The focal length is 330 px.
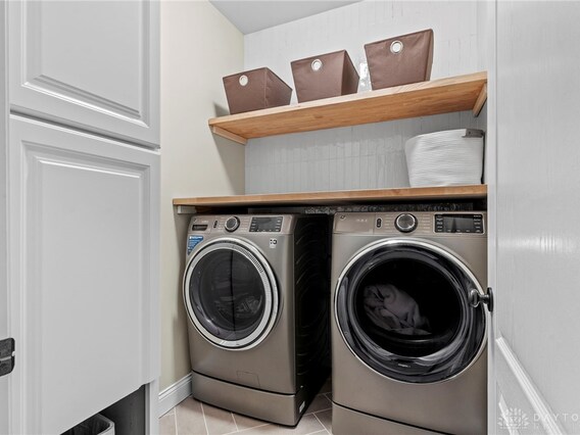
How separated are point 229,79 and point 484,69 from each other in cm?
149

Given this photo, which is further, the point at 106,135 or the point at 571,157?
the point at 106,135

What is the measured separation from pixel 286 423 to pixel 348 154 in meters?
1.67

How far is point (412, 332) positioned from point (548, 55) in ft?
4.33

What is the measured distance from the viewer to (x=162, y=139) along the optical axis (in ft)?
5.88

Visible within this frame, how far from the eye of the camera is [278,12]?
2.38 metres

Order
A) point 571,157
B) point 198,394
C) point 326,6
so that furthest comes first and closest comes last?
point 326,6, point 198,394, point 571,157

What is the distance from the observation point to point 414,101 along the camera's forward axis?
1839 mm

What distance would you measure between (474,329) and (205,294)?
1.30 m

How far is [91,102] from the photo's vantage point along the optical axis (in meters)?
0.77

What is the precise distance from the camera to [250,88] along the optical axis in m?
2.08

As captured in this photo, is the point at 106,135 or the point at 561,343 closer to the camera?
the point at 561,343

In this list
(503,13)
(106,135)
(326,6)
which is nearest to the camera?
(503,13)

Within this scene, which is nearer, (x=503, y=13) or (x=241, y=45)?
(x=503, y=13)

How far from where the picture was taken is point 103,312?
0.79 metres

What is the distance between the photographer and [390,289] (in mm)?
1560

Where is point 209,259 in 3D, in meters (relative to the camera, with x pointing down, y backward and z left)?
(0.23, -1.80, 0.44)

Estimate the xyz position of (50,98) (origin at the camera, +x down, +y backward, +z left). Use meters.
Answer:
(-0.25, -0.68, 0.50)

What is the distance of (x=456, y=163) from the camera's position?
1.65m

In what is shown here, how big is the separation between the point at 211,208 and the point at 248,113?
2.14ft

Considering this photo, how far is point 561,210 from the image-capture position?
0.39 meters

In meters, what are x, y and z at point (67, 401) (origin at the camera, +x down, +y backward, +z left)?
(0.41, -0.72, 0.49)

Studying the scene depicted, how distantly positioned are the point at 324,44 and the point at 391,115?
0.80m
